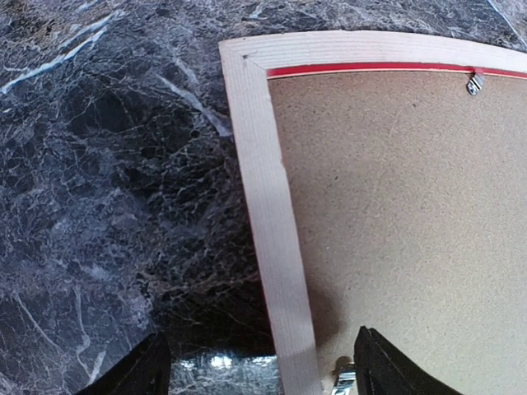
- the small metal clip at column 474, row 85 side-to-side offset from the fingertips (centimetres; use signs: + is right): 12.0
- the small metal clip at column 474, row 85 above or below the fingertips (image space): above
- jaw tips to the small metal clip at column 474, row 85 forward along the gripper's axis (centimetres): 7.0
